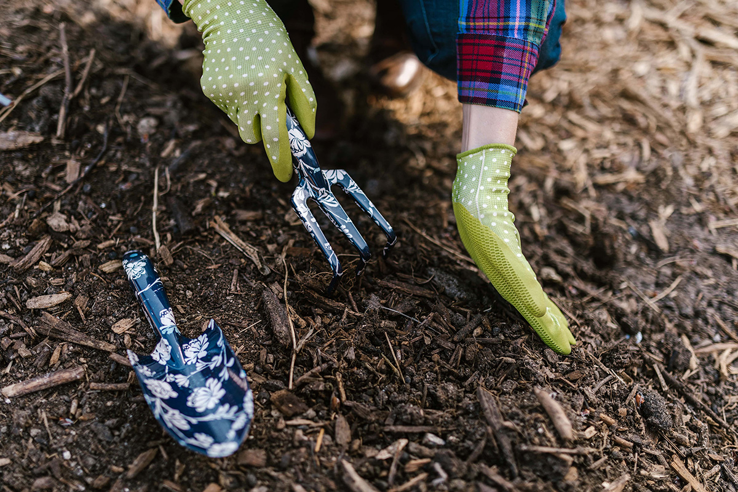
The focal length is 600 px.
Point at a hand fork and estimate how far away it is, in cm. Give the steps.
Location: (328, 203)
Edges: (287, 109), (365, 265)
Apparent size = sqrt((365 - 287)^2 + (265 - 109)^2) = 174 px
Actual size: about 16.3 cm
Distance = focal length * actual size / apparent size = 600 * 16.3 / 174 = 56.2 cm
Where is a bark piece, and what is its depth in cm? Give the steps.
Location: (497, 426)
Edges: (480, 387), (516, 476)
Apparent size = sqrt((516 - 480)^2 + (476 - 387)^2) = 96 px
Actual size: about 8.2 cm
Distance = focal length * actual size / apparent size = 600 * 8.2 / 96 = 51.2 cm
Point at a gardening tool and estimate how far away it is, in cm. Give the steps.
Location: (188, 373)
Edges: (128, 252), (229, 453)
Apparent size = sqrt((229 - 128)^2 + (453 - 252)^2) = 225 px
Actual size: about 19.1 cm
Distance = focal length * actual size / apparent size = 600 * 19.1 / 225 = 50.9 cm
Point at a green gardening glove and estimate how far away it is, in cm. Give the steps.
Location: (502, 240)
Edges: (464, 152), (557, 352)
Apparent size = sqrt((557 - 464)^2 + (352 - 152)^2) = 221 px
Actual size: about 21.0 cm
Distance = focal length * actual size / apparent size = 600 * 21.0 / 221 = 57.0 cm
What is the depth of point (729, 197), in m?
0.81
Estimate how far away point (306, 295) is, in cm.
58.3
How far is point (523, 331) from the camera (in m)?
0.58
